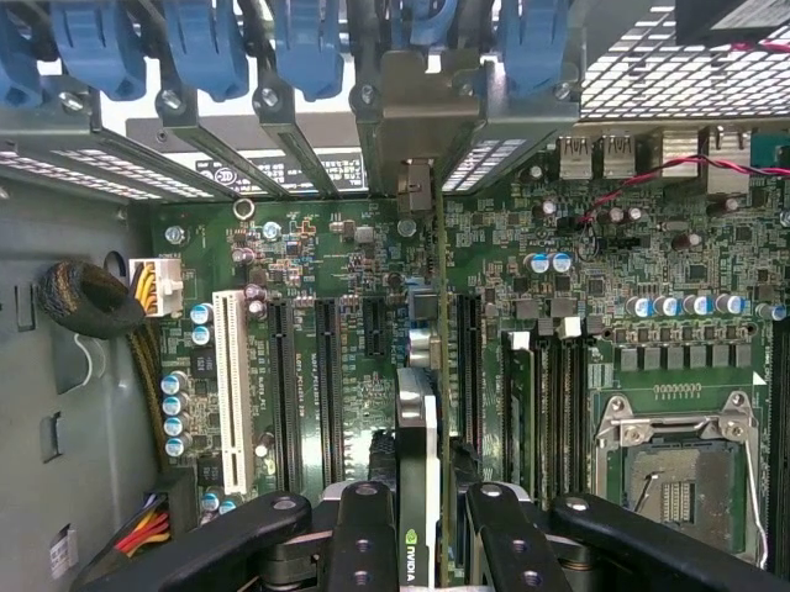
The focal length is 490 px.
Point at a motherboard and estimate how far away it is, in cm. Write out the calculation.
Pixel: (610, 329)
Edge pixels: (184, 311), (773, 358)
Size in the image = sqrt((773 - 184)^2 + (358 - 311)^2) = 591 px
Physical size: about 26.5 cm
Depth = focal length * physical size / size in the image = 490 * 26.5 / 591 = 22.0 cm
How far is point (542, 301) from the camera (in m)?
0.214
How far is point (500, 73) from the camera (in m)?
0.099
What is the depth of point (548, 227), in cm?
21.2
